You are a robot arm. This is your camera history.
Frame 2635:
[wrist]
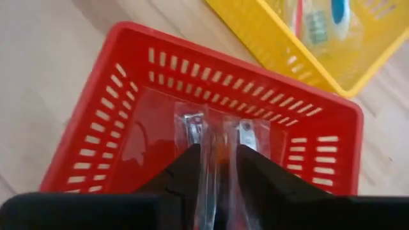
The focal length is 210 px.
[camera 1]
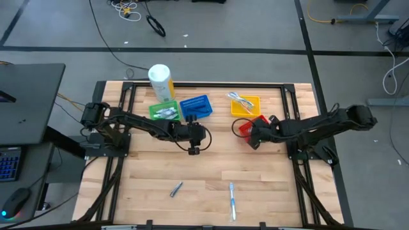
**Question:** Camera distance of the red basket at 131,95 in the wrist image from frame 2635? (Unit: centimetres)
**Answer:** Depth: 14.0 centimeters.

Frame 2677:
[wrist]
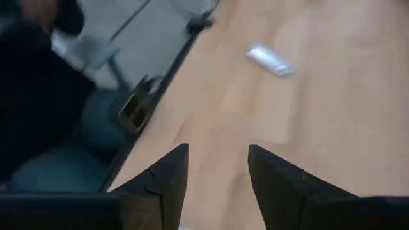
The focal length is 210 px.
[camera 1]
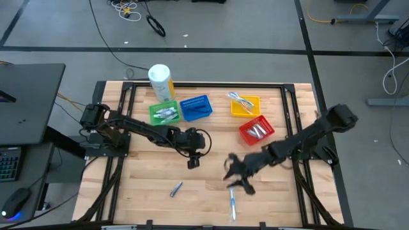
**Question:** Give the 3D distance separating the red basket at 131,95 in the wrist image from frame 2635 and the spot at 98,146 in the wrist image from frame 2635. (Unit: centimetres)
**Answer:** They're about 4.1 centimeters apart.

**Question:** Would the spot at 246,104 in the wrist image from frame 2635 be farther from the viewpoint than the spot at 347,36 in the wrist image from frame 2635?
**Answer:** no

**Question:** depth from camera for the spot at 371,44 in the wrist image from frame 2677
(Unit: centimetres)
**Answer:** Close to 29.3 centimeters.

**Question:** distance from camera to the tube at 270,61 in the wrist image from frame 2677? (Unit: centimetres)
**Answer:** Around 30.9 centimeters.

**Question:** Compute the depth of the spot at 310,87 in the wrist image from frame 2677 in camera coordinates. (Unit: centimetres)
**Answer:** The camera is 27.5 centimeters from the spot at 310,87 in the wrist image from frame 2677.

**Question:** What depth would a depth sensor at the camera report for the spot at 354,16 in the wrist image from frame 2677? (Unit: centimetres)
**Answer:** Close to 33.5 centimeters.

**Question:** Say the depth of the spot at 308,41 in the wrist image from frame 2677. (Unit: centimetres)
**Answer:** It's roughly 32.8 centimeters from the lens.

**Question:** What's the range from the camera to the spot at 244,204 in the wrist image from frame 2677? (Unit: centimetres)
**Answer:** Depth: 20.8 centimeters.

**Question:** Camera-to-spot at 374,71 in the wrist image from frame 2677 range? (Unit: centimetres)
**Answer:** Somewhere near 26.4 centimeters.

